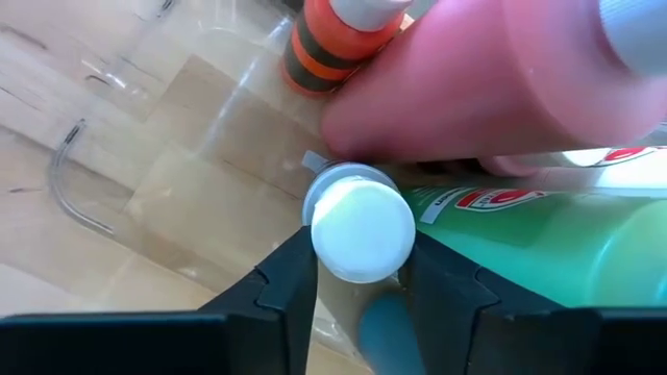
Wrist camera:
<question>What planar nudge makes the fingers point straight at the big pink bottle at (511, 77)?</question>
<answer>Shift 22 mm right and 52 mm up.</answer>
<question>left or right of the jaws: the green bottle at (575, 245)</question>
<answer>Right!</answer>
<question>The gripper must shift which way to line up with the small white cap at (633, 17), left or right?</question>
<answer>Pretty sure it's right.</answer>
<question>Which way, up or down in its own camera frame, should the end effector shift to point directly at the small orange-banded bottle at (344, 30)?</question>
<answer>Go up to aim at the small orange-banded bottle at (344, 30).</answer>
<question>Tell me the sideways offset of the small orange-banded bottle at (344, 30) relative to the end effector.</question>
<answer>It's 6 mm left.</answer>
